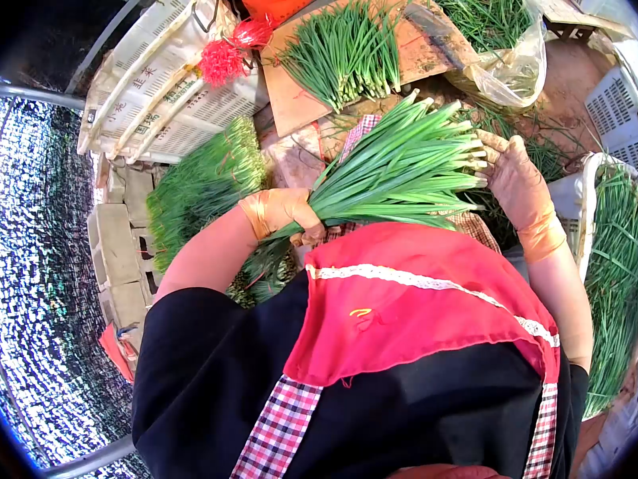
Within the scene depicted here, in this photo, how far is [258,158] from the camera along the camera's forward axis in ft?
2.831

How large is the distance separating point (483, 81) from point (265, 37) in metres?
0.598

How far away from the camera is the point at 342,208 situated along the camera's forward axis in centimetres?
30.6

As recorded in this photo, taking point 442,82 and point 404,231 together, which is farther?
point 442,82

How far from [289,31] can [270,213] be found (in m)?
0.645

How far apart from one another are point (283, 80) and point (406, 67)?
0.333 m

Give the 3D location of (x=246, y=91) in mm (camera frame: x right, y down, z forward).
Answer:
(-265, -524, 735)

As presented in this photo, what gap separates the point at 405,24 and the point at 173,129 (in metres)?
0.837

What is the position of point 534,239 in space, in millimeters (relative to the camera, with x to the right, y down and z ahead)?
(250, 3, 202)

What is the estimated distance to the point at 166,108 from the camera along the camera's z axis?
1.991 feet

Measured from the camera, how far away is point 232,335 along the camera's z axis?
173 mm

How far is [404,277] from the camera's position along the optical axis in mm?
175

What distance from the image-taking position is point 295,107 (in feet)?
1.831

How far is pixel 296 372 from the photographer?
13.2 cm

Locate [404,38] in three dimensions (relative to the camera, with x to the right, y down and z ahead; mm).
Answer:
(204, -496, 427)

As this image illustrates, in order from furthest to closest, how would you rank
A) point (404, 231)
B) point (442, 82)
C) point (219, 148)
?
point (219, 148) → point (442, 82) → point (404, 231)

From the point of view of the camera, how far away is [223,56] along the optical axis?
0.450 m

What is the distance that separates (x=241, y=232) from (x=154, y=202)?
1087 mm

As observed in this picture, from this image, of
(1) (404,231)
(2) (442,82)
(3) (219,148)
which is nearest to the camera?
(1) (404,231)

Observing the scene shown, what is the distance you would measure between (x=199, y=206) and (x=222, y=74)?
0.568 m

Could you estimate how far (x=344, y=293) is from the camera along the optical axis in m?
0.172
